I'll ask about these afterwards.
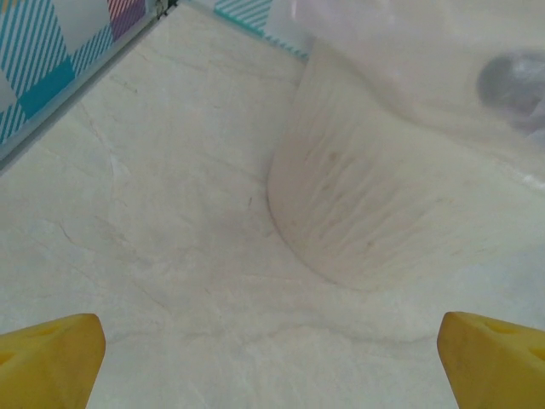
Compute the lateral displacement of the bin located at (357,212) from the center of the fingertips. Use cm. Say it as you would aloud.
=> Right: six centimetres
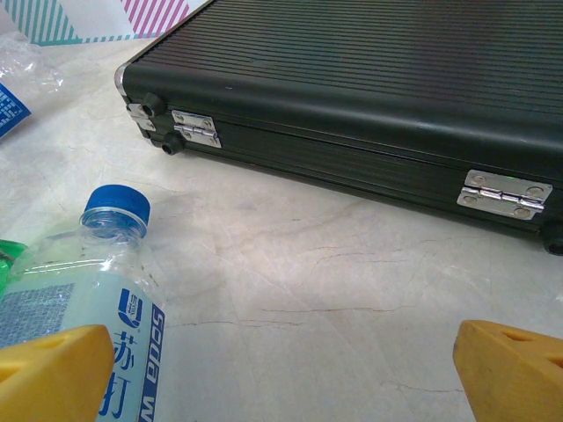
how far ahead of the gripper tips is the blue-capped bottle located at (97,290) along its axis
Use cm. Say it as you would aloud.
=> Three centimetres
